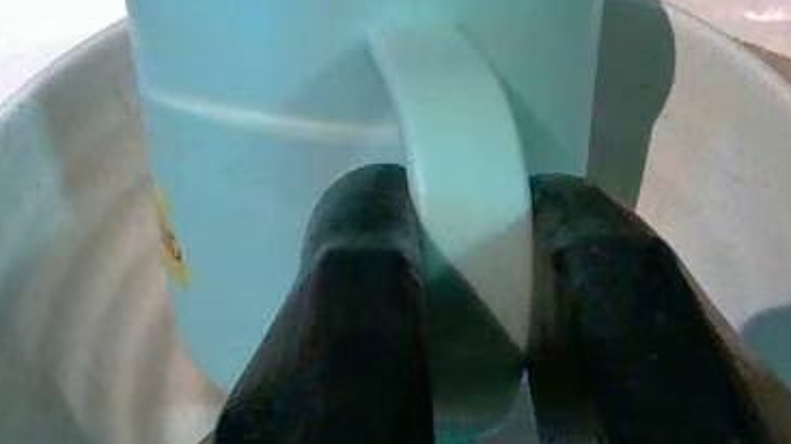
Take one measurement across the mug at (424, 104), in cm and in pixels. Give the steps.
Real span ≈ 7.3 cm
Opposite edges: (146, 141), (593, 82)
Apparent span = √((593 − 146)² + (141 − 82)²) = 451 px
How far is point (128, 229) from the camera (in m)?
0.173
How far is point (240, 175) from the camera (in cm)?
13.0
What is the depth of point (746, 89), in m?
0.158
